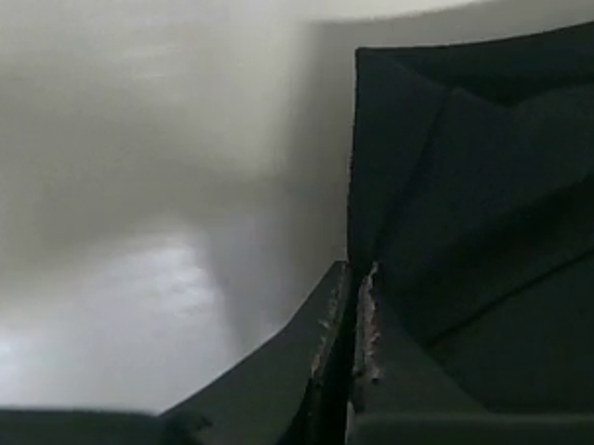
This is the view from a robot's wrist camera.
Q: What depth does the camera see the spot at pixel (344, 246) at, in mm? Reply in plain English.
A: Along the camera's viewing axis, the spot at pixel (344, 246) is 179mm out.
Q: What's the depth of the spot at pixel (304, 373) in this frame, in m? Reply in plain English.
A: The distance from the camera to the spot at pixel (304, 373) is 0.093m.
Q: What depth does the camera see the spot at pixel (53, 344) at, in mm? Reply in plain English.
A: Seen from the camera, the spot at pixel (53, 344) lies at a depth of 150mm.
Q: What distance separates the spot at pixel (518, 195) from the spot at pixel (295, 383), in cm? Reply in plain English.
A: The Euclidean distance from the spot at pixel (518, 195) to the spot at pixel (295, 383) measures 10.0cm.
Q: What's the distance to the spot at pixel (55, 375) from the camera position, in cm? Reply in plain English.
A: The spot at pixel (55, 375) is at a depth of 15.3cm.
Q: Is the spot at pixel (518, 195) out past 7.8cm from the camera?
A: Yep.
